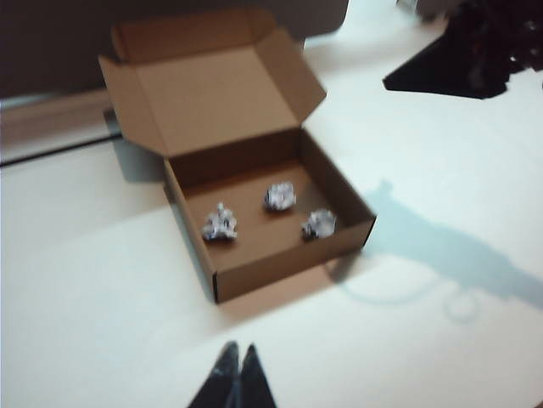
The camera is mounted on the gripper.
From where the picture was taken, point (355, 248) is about 49 cm away.
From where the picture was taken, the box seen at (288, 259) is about 43 cm away.
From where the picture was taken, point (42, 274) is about 44 cm away.
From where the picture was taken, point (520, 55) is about 25 cm away.
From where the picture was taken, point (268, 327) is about 42 cm away.
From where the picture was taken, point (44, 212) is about 50 cm away.
